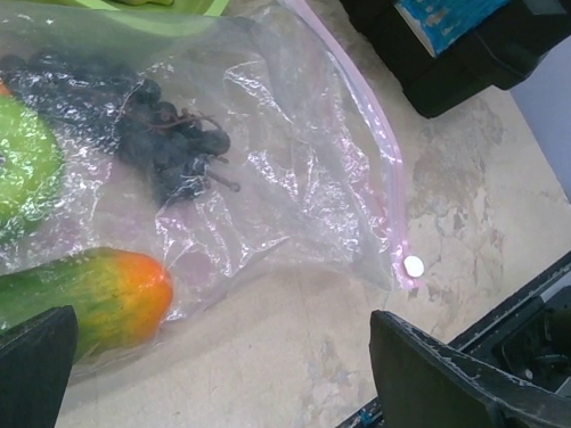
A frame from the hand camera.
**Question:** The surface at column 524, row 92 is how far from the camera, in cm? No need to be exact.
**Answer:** 79

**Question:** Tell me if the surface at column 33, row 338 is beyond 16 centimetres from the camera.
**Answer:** No

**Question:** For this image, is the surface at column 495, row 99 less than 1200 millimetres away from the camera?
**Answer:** Yes

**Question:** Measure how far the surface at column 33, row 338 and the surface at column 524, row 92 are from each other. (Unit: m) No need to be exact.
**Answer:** 0.83

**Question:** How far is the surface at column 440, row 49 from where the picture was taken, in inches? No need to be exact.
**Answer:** 19

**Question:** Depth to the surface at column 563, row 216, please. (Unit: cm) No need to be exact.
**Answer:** 69

